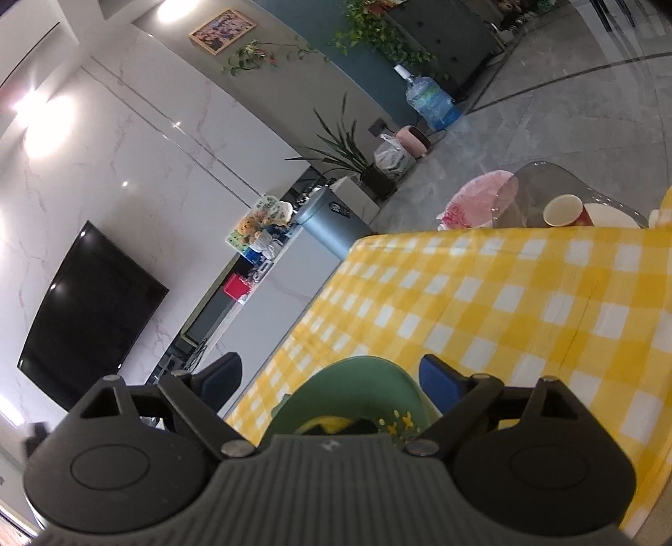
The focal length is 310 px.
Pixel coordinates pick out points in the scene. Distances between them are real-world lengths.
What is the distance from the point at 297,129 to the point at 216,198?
27.98 inches

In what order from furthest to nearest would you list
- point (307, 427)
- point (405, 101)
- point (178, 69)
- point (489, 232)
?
point (405, 101)
point (178, 69)
point (489, 232)
point (307, 427)

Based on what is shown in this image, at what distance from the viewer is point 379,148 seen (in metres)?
1.947

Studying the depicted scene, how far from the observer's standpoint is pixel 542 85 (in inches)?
48.86

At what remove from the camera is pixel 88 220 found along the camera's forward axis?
1437 millimetres

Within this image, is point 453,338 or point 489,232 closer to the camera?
point 453,338

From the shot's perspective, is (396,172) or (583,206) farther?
(396,172)

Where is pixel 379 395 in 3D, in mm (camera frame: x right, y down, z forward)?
(40, 93, 250)

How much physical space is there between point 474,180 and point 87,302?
6.531 ft

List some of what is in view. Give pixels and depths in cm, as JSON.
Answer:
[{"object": "red paper cup", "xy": [565, 210], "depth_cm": 39.1}]

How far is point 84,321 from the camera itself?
1459 mm

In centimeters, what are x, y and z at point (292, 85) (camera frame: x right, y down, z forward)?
(-26.2, -136.8, 185.8)

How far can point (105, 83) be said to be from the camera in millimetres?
1376

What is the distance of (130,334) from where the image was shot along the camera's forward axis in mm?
1583

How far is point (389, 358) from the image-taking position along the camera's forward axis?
1.105ft

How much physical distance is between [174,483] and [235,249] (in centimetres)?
189.3

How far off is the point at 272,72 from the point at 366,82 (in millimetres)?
703

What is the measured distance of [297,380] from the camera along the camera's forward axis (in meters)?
0.464
